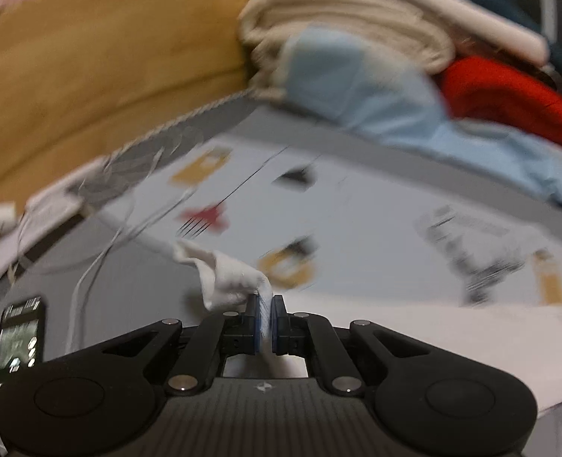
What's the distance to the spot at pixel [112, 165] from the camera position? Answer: The camera is 483 millimetres from the spot at pixel [112, 165].
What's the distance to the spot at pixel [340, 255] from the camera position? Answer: The camera is 317 millimetres from the spot at pixel [340, 255].
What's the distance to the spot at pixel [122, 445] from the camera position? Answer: The camera is 34 millimetres from the spot at pixel [122, 445].
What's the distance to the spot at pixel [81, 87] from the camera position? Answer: The camera is 393 millimetres from the spot at pixel [81, 87].
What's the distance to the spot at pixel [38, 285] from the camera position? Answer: The camera is 250 millimetres from the spot at pixel [38, 285].
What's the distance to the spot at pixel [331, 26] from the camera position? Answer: The camera is 586 millimetres from the spot at pixel [331, 26].
